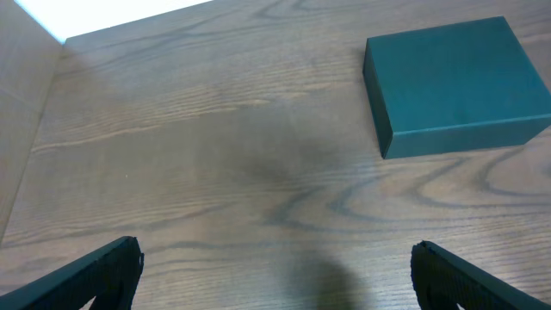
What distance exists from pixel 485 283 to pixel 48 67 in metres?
0.883

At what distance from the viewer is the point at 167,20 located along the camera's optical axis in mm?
691

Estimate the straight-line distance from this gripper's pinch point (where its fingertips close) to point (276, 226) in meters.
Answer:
0.336

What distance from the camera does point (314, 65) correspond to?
1.786ft

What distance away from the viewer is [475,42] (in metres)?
0.400

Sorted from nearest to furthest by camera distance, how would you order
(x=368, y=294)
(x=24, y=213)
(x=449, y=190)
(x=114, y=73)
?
(x=368, y=294) → (x=449, y=190) → (x=24, y=213) → (x=114, y=73)

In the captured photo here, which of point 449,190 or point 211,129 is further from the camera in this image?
point 211,129

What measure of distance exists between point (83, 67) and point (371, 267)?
75.8 cm

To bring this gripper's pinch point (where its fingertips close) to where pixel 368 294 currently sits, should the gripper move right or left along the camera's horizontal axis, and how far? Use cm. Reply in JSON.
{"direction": "right", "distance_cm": 12.0}

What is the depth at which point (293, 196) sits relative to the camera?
0.438 m

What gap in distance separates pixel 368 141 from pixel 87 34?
0.761 meters

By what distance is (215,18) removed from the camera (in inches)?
26.02

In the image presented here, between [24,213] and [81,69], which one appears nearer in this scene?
[24,213]

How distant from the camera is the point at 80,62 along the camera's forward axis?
680 millimetres

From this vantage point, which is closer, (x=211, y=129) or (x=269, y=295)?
(x=269, y=295)

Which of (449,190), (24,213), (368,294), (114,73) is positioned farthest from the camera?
(114,73)

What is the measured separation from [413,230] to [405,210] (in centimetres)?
2.9

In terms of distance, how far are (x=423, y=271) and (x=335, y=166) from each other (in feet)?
1.188

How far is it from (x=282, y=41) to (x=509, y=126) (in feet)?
1.381

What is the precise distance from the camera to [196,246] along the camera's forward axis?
43.1cm

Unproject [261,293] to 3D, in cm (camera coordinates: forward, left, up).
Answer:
(38.7, 2.3, -19.1)

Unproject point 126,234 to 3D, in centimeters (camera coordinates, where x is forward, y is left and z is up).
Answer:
(46.0, 25.0, -13.1)

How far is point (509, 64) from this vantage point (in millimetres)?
375

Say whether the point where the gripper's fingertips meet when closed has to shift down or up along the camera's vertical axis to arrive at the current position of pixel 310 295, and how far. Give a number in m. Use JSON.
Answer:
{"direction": "down", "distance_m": 0.155}

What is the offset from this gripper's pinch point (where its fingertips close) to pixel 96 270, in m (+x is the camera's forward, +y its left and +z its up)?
(-0.023, 0.047, 0.003)

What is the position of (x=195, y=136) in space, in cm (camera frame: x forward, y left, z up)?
(52.1, 15.4, 3.5)

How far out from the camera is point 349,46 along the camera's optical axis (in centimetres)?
55.2
